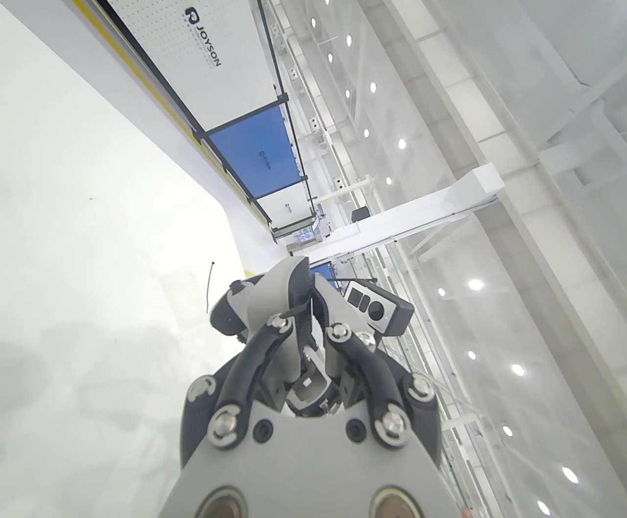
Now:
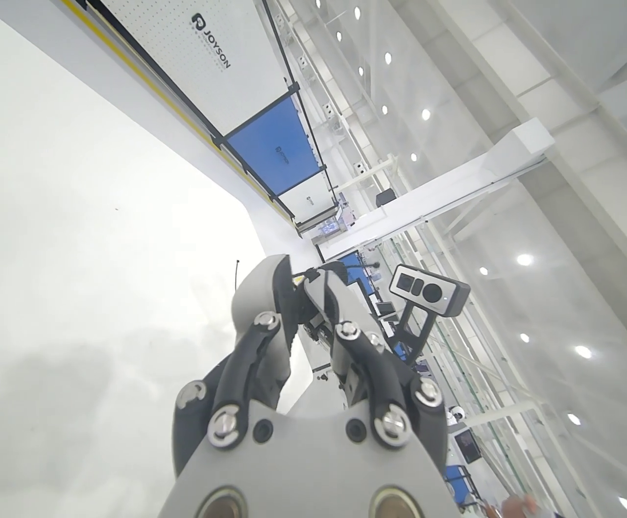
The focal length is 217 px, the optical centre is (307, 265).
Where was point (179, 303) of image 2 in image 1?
[147, 300]
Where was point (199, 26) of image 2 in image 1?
[192, 20]
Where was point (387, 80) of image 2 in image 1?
[371, 107]
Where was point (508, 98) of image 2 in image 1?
[470, 142]
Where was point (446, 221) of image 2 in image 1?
[412, 243]
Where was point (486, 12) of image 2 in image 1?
[458, 65]
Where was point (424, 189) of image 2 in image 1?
[396, 211]
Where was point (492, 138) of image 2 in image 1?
[455, 174]
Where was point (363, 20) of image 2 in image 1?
[353, 48]
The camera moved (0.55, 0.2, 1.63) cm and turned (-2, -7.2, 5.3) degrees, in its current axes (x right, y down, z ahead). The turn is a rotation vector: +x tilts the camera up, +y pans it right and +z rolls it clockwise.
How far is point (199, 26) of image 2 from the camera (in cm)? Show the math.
Same point in image 1: (192, 20)
Lens distortion: small
With the camera's turn undone = (192, 20) rotated by (2, 7.2, -5.3) degrees = (200, 29)
Shift in y = 29 - 26 = 3 px, too small to triangulate
Estimated depth ~ 124.4 cm
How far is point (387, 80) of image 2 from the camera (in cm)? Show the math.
Same point in image 1: (371, 107)
Lens distortion: small
With the camera's turn undone = (371, 107) rotated by (2, 7.2, -5.3) degrees = (388, 81)
Shift in x = 388 - 387 = 1 px, too small to triangulate
Estimated depth ~ 407.0 cm
